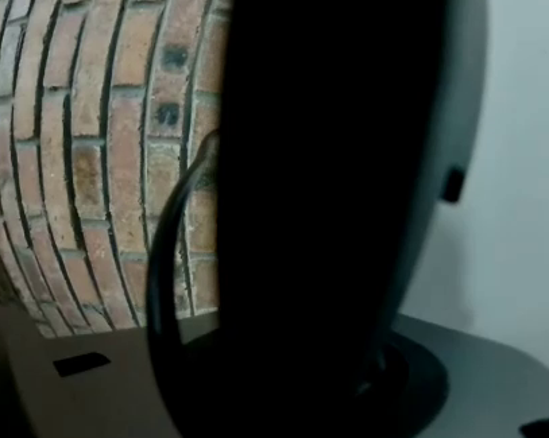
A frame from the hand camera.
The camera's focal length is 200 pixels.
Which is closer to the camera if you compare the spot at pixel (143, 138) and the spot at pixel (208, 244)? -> The spot at pixel (143, 138) and the spot at pixel (208, 244) differ in depth, and the closer of them is the spot at pixel (143, 138).
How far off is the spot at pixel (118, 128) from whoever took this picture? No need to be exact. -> The camera is separated from the spot at pixel (118, 128) by 269 mm.
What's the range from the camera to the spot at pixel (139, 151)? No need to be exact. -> In this image, the depth of the spot at pixel (139, 151) is roughly 293 mm.
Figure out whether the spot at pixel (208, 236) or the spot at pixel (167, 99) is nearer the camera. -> From the camera's viewpoint, the closer of the spot at pixel (167, 99) and the spot at pixel (208, 236) is the spot at pixel (167, 99).
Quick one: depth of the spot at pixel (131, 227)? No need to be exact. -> The z-distance from the camera to the spot at pixel (131, 227) is 336 mm.
